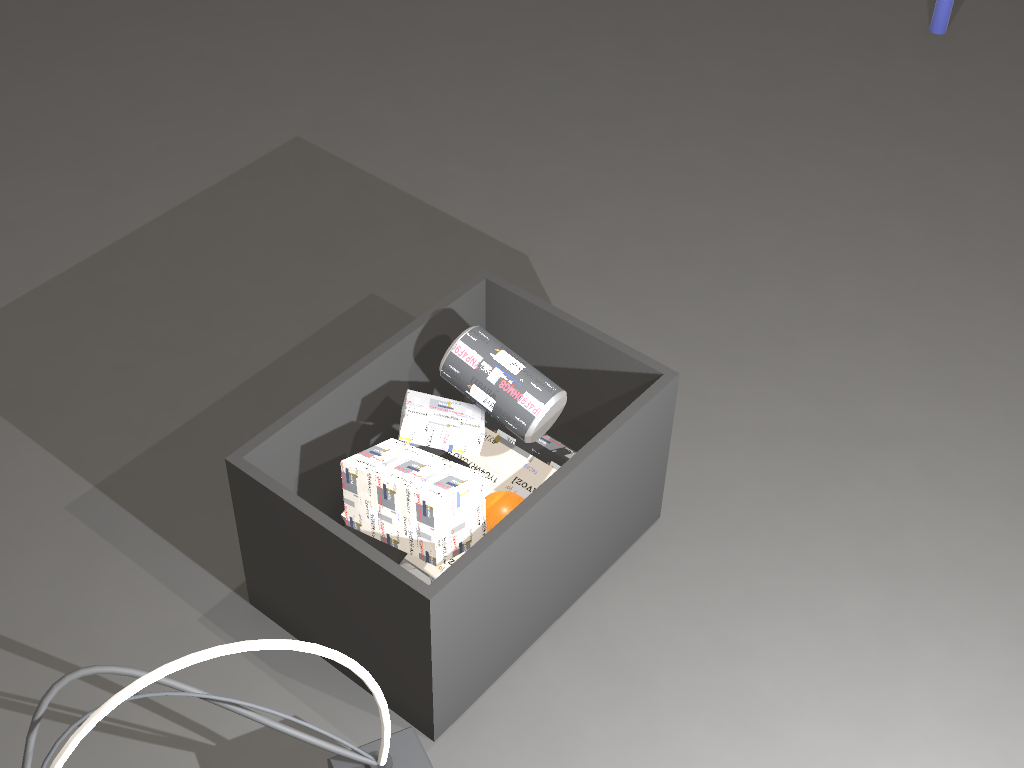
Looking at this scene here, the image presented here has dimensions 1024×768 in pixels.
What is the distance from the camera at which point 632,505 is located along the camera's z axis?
4.936 ft

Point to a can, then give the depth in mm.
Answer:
(502, 384), 1420 mm

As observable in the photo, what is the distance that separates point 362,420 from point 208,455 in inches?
10.30

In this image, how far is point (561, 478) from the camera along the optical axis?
1.330 metres

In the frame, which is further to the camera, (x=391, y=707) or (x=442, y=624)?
(x=391, y=707)

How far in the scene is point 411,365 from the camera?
59.31 inches

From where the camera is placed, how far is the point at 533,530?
1.329m

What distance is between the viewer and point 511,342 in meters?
1.577

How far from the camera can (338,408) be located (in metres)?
1.433

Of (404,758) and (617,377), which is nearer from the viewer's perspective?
(404,758)

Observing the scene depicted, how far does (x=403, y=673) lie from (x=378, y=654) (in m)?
0.032

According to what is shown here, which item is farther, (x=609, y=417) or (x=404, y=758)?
(x=609, y=417)

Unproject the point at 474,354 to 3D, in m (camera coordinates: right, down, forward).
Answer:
(-0.038, -0.030, 1.431)

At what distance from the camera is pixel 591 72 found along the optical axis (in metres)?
2.285

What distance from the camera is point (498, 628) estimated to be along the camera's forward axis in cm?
137.0

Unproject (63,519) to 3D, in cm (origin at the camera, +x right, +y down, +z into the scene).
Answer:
(-49.7, 15.0, 157.0)

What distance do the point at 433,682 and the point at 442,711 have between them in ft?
0.199

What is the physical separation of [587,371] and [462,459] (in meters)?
0.164
